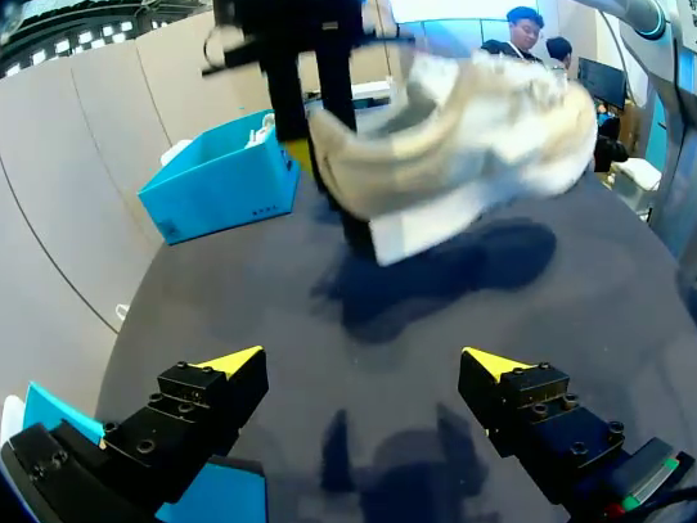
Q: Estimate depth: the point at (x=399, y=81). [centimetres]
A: Relative to the camera, the point at (x=399, y=81) sits at a depth of 194.3 centimetres.
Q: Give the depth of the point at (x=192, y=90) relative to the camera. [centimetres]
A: The estimated depth of the point at (x=192, y=90) from the camera is 180.7 centimetres.
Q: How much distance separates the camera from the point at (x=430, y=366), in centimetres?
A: Relative to the camera, the point at (x=430, y=366) sits at a depth of 23.7 centimetres.
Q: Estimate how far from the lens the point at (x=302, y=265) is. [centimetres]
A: The camera sees the point at (x=302, y=265) at a depth of 37.3 centimetres.
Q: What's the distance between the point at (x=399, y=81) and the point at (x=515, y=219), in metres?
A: From the point at (x=399, y=81) to the point at (x=515, y=219) it is 2.185 metres.
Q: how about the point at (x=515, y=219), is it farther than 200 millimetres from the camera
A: yes
